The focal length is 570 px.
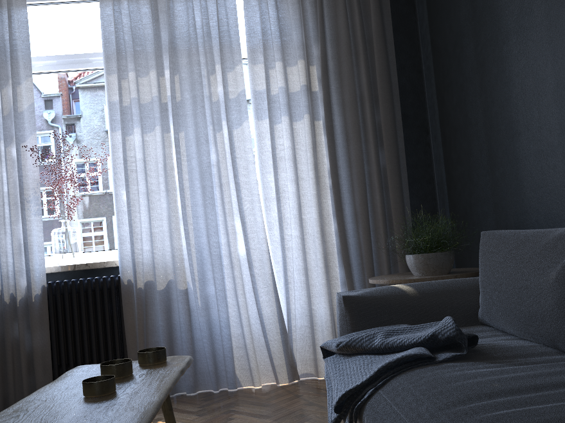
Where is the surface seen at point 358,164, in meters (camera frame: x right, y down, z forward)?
(0.47, -0.29, 3.54)

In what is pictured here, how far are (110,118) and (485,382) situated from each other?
2815mm

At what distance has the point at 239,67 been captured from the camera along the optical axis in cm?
360

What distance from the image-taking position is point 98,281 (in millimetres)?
3481

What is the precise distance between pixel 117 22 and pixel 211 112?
79cm

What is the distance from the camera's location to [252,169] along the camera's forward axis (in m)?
3.54

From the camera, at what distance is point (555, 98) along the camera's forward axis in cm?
223

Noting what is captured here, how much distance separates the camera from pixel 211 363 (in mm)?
3385

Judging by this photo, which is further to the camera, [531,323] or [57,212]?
[57,212]

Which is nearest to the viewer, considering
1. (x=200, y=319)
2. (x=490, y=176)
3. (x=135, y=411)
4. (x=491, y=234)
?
(x=135, y=411)

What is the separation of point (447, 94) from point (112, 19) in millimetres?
2112

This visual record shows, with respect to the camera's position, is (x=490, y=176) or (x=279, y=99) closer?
(x=490, y=176)

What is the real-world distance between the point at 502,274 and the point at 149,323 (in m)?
2.22

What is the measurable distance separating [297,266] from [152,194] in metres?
0.99

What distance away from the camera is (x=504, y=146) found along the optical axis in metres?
2.71

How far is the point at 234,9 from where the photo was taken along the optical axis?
11.9 ft

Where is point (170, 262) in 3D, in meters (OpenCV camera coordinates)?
(-0.68, 0.31, 3.49)

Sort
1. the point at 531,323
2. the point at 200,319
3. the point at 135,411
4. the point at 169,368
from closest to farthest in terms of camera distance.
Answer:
1. the point at 135,411
2. the point at 169,368
3. the point at 531,323
4. the point at 200,319

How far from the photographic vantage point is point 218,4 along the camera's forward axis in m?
3.57

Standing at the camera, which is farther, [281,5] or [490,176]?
[281,5]

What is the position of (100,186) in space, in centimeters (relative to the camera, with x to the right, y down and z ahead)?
(-123, -17, 389)

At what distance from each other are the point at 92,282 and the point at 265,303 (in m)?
1.07

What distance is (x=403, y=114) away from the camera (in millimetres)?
3799
